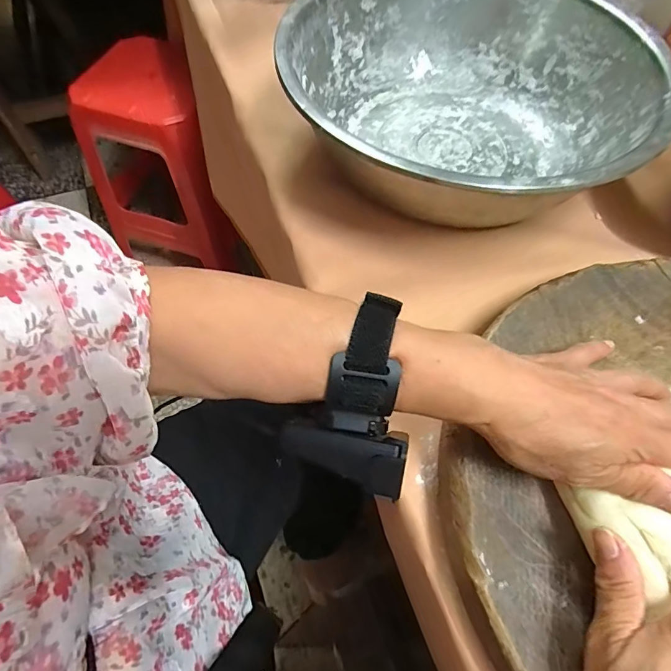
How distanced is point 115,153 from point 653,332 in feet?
5.436

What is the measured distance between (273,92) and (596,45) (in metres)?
0.339

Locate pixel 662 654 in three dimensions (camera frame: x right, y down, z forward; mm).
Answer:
(140, 137, 183)

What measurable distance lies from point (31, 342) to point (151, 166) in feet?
5.298

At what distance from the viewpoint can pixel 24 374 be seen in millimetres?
161

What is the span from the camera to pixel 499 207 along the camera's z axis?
344 millimetres

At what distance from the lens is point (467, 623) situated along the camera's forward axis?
0.260 m

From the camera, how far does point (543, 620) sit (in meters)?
0.226

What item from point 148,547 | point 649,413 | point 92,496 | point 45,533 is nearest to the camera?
point 45,533

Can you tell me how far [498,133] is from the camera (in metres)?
0.481

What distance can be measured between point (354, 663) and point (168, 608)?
0.725 metres

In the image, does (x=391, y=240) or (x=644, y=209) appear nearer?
(x=391, y=240)

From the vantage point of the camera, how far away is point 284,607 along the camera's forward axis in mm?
846

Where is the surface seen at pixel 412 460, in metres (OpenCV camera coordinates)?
(0.054, 0.088, 0.297)

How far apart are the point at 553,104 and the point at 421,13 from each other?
0.183 m

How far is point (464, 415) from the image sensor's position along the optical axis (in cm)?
21.8

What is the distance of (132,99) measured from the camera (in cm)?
88.1

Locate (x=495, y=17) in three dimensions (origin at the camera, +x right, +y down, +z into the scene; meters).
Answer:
(0.178, -0.353, 0.473)

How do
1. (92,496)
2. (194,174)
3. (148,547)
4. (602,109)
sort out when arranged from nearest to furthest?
(92,496)
(148,547)
(602,109)
(194,174)

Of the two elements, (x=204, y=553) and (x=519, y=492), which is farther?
(x=204, y=553)

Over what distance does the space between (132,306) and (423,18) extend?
50.0 cm

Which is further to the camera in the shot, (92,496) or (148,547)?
(148,547)

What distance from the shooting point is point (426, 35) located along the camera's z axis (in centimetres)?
49.8
